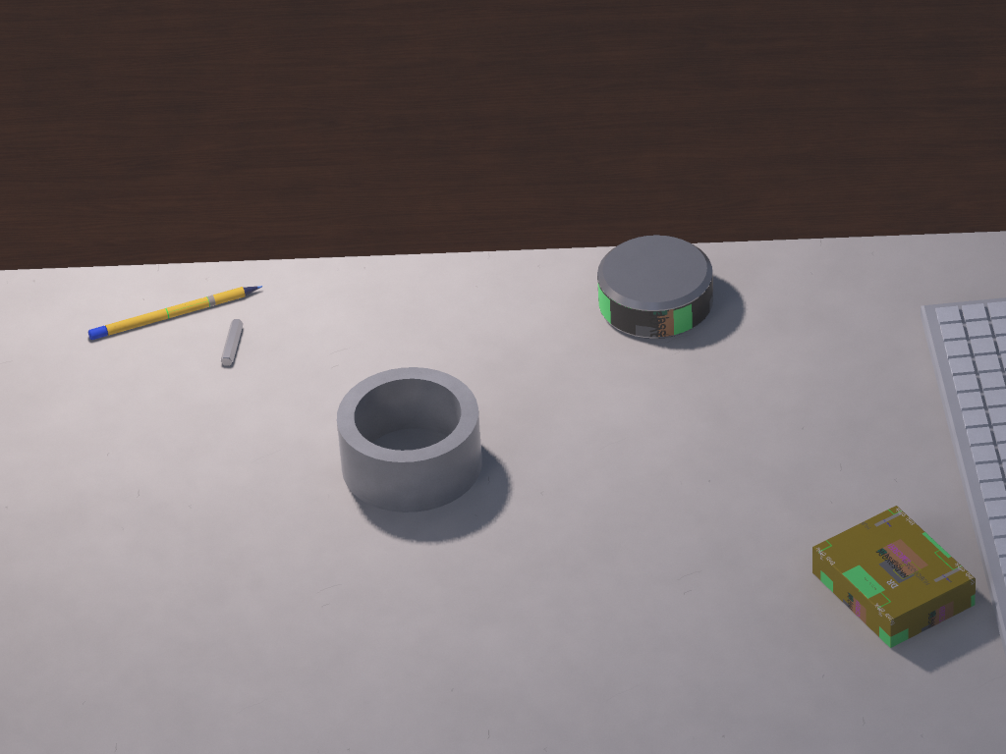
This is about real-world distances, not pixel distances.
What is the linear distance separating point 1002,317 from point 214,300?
0.584m

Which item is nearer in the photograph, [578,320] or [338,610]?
[338,610]

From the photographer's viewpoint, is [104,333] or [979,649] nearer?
[979,649]

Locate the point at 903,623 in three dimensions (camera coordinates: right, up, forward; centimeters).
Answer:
(27.0, -16.7, 294.7)

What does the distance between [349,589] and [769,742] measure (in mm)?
326

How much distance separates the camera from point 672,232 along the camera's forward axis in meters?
4.479

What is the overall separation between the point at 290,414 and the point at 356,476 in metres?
0.106

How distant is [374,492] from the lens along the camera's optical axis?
3075 millimetres

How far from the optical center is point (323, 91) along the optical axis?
468.4cm

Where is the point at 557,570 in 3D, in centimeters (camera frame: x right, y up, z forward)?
(3.8, -13.5, 302.7)

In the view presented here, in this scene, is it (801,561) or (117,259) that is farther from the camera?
(117,259)

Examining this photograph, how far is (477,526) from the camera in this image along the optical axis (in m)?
3.065

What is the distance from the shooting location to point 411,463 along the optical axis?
10.002ft

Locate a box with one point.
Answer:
[893,576]

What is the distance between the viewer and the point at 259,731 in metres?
2.925

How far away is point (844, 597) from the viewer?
2.984m

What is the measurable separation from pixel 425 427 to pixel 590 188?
1.422 m

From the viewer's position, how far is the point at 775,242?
3.282m
